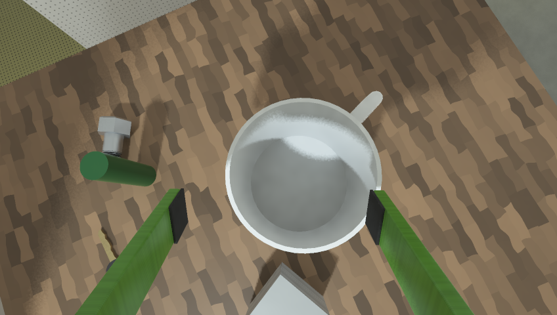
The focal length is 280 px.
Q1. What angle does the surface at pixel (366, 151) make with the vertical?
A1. 0°

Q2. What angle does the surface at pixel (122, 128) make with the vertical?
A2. 30°

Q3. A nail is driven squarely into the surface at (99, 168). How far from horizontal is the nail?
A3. 90°

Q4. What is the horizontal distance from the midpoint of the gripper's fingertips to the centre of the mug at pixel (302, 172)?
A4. 1.0 inches

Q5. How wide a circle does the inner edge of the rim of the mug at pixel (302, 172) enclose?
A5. 3.6 inches

